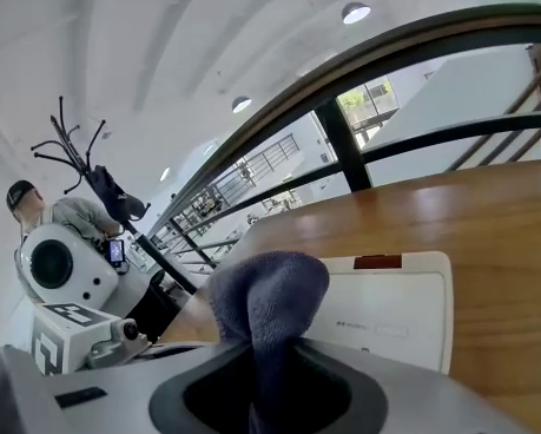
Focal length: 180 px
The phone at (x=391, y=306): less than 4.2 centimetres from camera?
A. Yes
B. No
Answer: B
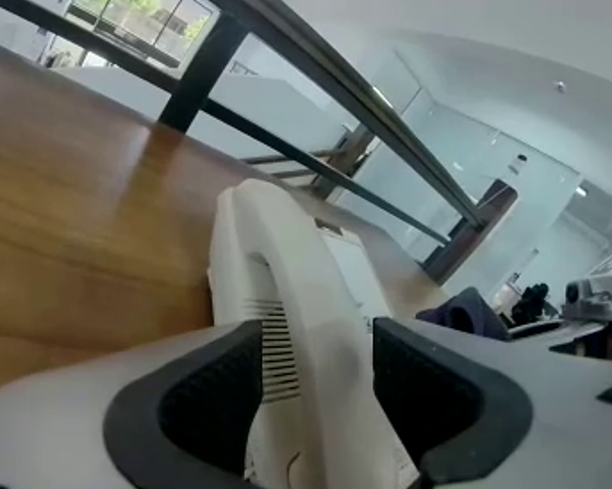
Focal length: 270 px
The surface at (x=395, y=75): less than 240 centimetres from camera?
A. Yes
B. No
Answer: B
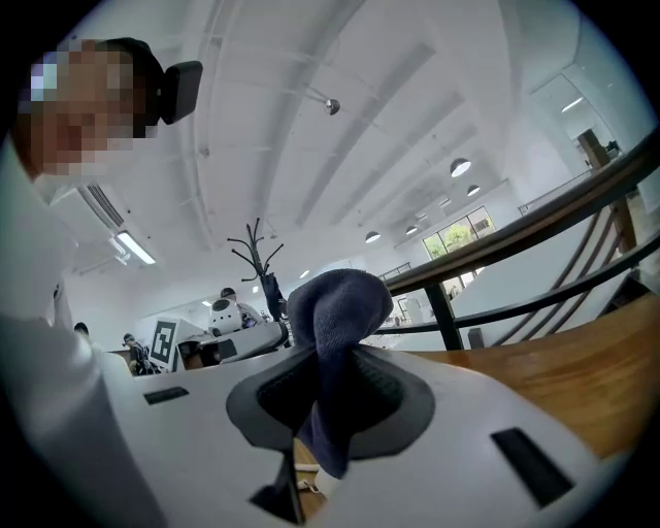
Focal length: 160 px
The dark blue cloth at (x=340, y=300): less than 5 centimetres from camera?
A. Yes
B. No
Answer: B
